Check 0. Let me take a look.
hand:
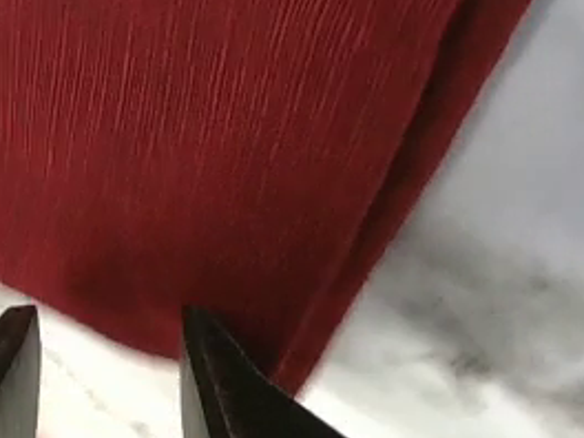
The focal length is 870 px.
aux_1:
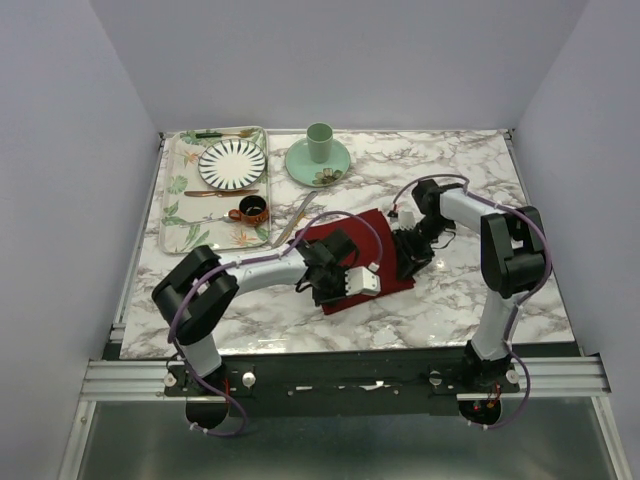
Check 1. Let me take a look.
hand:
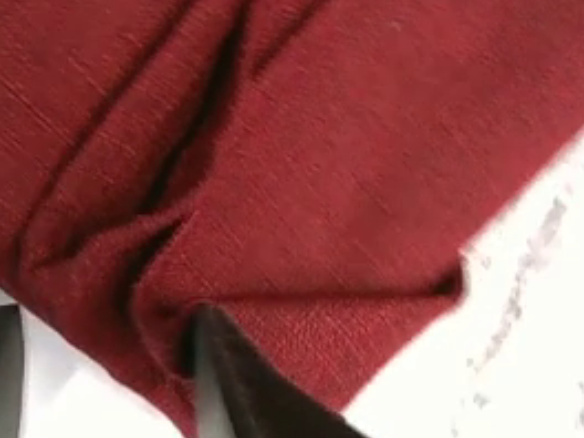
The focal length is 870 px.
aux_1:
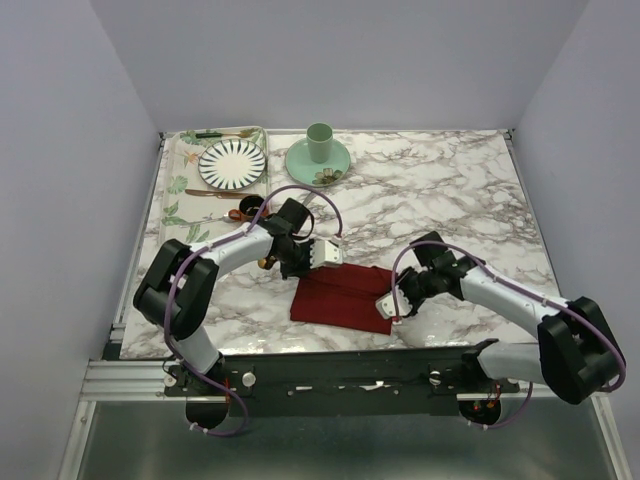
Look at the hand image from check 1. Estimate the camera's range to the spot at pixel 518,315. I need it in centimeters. 24.2 cm.
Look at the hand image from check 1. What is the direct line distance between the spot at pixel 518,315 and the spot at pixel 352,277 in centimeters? 7.9 cm.
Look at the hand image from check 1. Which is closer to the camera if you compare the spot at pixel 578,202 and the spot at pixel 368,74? The spot at pixel 368,74.
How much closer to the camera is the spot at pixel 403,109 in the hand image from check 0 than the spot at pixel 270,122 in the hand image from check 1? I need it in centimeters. 4.4 cm.
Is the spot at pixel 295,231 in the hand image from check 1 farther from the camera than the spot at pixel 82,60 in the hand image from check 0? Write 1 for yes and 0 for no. 1
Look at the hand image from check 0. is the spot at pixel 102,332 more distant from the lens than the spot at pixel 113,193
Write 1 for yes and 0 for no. 1
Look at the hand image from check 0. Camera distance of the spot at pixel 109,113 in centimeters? 14.0 cm.
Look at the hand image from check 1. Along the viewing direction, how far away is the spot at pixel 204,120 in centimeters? 15.2 cm.
